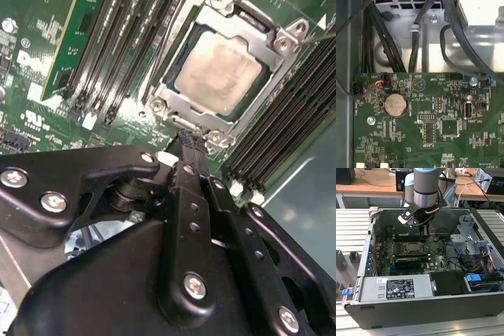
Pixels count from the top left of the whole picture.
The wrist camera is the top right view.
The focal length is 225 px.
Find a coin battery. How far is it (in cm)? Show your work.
Location: (395, 106)
Edges: (387, 96), (403, 112)
Apparent size = √((403 − 387)² + (112 − 96)²) = 23 px
Physical size ≈ 2.0 cm
Distance from the camera = focal length × physical size / apparent size = 225 × 2.0 / 23 = 19.6 cm
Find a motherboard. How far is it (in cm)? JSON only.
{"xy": [454, 128], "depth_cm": 20.4}
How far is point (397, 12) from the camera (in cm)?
22.0
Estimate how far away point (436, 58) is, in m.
0.221
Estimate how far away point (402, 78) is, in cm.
20.7
